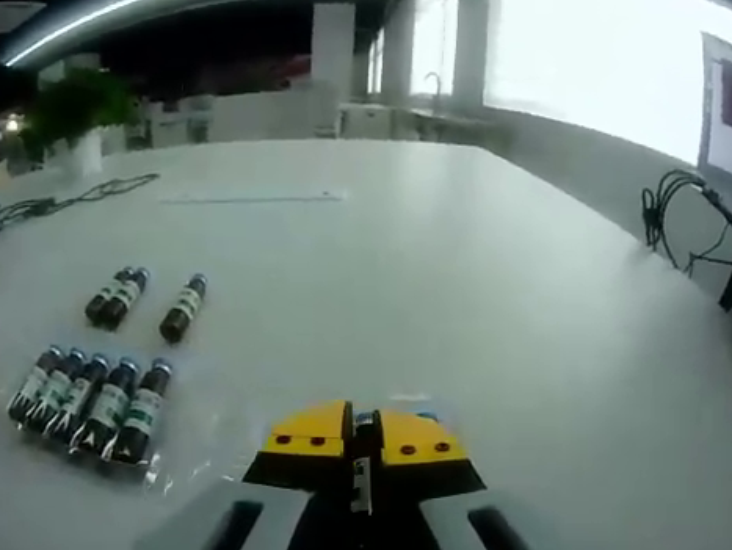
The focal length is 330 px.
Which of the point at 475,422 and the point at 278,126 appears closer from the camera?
the point at 475,422

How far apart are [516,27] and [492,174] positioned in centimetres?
128.6

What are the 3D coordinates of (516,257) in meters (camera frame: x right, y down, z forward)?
(0.162, -0.016, 0.331)

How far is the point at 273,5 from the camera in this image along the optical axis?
3.277 meters

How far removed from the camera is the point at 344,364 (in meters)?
0.200

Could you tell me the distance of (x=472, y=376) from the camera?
0.191m

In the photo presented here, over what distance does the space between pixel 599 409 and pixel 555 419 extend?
3.5 centimetres

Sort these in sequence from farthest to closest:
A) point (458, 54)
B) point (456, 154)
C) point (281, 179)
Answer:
1. point (458, 54)
2. point (456, 154)
3. point (281, 179)

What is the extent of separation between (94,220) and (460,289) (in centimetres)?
52.0

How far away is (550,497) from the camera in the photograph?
115 millimetres

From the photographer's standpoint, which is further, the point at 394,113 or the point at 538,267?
the point at 394,113

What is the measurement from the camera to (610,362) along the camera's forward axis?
0.624 feet

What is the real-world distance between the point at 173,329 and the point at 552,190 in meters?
0.694

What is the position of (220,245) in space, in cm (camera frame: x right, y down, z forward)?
(-15.6, -3.0, 33.0)

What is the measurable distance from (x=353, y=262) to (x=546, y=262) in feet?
0.682

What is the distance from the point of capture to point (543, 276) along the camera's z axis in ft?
0.977

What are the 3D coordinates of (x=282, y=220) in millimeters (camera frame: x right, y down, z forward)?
(-102, -66, 393)

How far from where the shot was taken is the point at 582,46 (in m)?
0.830

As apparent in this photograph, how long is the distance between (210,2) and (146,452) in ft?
16.324

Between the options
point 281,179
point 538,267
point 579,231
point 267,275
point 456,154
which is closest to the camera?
point 267,275

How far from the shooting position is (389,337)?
0.731ft

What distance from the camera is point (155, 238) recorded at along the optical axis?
336mm

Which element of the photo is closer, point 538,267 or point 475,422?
point 475,422
